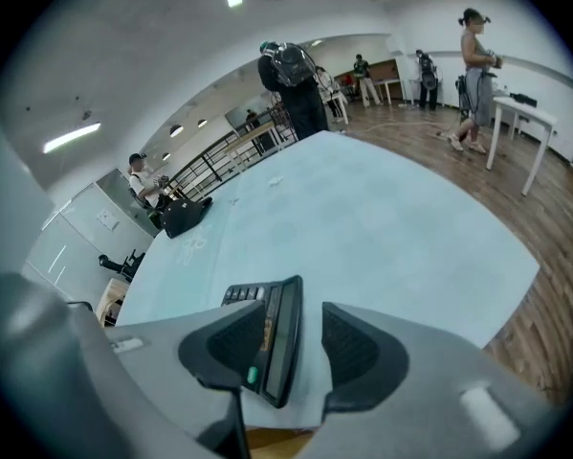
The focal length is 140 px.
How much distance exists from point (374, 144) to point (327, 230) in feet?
7.553

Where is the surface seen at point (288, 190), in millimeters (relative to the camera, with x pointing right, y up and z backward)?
(4, 94, -340)

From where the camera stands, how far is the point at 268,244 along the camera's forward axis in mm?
249

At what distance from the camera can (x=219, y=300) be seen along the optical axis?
21.7cm

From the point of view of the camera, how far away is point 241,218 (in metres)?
0.359

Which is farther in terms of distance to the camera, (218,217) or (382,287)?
(218,217)

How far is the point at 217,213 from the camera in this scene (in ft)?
1.515

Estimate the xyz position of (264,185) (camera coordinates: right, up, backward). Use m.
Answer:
(-0.067, 0.133, -0.425)

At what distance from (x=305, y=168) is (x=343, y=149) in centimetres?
12.1

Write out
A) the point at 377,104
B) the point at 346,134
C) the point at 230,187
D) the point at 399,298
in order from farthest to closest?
1. the point at 377,104
2. the point at 346,134
3. the point at 230,187
4. the point at 399,298

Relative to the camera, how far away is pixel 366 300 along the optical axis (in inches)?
4.94

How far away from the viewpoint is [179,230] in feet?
1.670

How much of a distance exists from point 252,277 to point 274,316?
0.276ft

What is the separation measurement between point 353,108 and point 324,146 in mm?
5130

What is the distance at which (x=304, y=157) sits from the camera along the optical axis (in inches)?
17.19

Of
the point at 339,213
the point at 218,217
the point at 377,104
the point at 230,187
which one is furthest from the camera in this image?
the point at 377,104

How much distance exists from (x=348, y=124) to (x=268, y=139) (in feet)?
6.270

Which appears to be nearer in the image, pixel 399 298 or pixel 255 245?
pixel 399 298

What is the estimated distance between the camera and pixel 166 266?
40.8 centimetres

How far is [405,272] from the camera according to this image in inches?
4.78

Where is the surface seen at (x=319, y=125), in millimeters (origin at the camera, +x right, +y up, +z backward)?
(369, 1182, -1398)

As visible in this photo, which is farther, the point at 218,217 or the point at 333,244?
the point at 218,217

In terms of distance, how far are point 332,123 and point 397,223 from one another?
4110 mm
